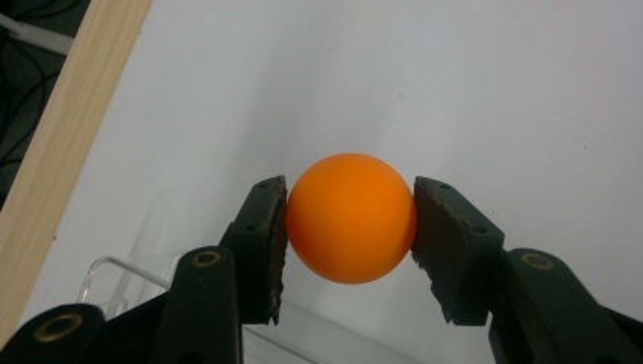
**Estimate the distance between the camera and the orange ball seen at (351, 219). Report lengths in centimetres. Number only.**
7.9

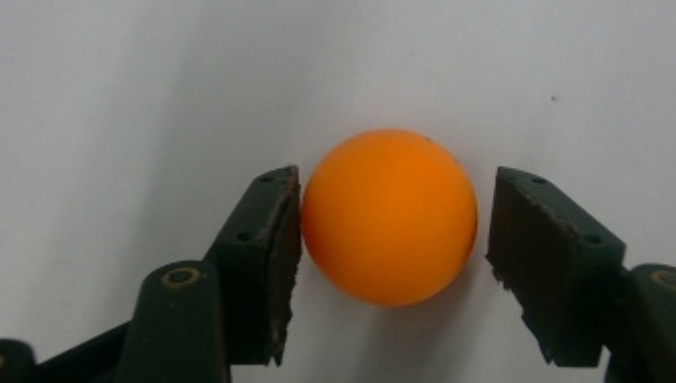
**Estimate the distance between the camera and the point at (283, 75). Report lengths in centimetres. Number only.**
13.6

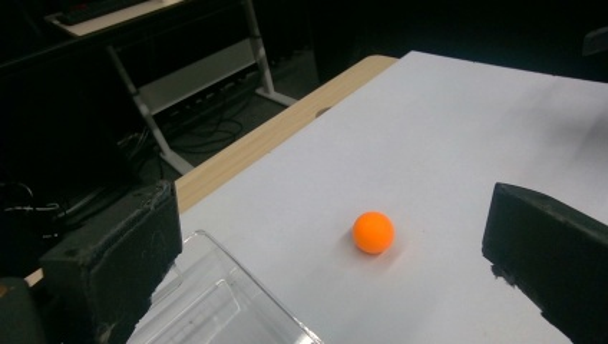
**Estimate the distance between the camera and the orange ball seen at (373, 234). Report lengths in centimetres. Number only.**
29.5

